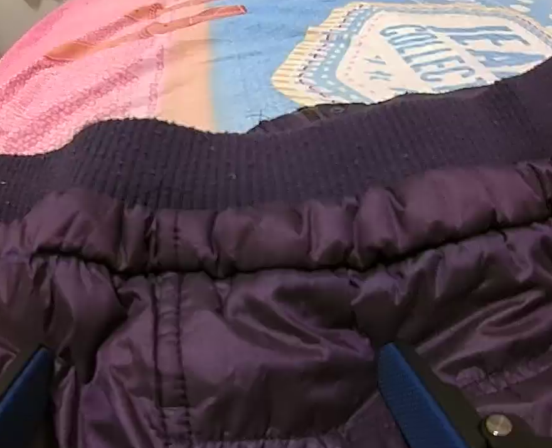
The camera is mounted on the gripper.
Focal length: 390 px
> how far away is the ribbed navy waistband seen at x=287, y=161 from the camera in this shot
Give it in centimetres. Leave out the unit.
15.4
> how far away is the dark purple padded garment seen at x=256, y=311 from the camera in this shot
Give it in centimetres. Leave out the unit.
11.5
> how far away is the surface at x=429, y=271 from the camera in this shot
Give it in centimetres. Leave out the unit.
12.2
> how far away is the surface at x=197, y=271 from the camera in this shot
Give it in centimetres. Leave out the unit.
12.7
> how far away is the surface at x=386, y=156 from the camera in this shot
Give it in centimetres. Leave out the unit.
15.2
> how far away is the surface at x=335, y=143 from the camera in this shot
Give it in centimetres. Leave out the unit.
15.8
